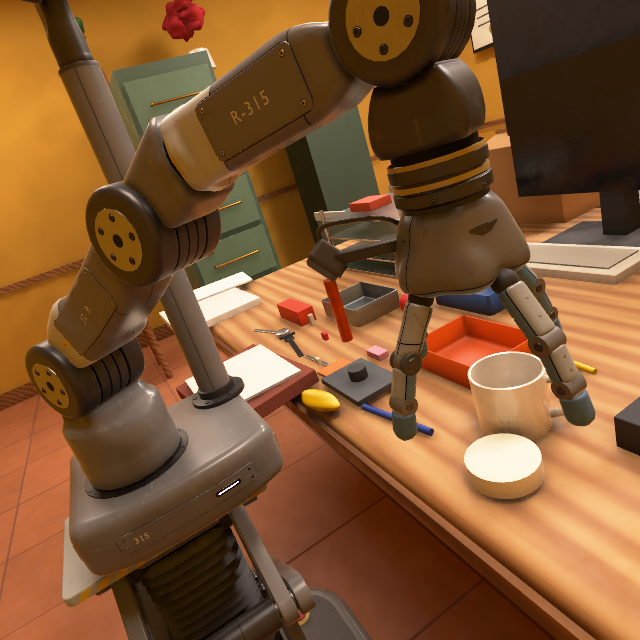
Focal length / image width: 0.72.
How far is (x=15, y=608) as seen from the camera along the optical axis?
1699mm

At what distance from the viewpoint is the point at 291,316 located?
1343 millimetres

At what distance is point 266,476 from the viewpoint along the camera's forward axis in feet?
2.116

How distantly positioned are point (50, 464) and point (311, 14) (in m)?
4.311

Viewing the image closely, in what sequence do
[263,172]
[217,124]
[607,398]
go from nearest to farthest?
[217,124], [607,398], [263,172]

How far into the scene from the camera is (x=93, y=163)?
3.808 metres

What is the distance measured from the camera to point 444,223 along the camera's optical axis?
0.269m

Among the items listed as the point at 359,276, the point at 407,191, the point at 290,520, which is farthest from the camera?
the point at 290,520

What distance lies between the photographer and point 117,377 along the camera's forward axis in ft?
1.944

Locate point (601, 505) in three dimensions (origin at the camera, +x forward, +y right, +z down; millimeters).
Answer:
(510, 305, 201)

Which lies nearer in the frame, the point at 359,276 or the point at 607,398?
the point at 607,398

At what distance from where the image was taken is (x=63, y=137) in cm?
368.3

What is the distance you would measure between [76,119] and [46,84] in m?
0.295

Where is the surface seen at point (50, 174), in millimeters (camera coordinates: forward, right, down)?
(3688, -2111, -1140)

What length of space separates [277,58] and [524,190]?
1260mm

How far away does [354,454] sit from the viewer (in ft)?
2.492

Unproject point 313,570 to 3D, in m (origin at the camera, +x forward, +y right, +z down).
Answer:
(1.461, -0.020, 0.777)

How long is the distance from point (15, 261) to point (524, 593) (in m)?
4.190

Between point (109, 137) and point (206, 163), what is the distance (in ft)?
1.227

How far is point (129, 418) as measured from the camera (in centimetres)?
60.2

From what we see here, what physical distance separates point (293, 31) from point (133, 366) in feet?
1.548

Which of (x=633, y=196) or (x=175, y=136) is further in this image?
(x=633, y=196)
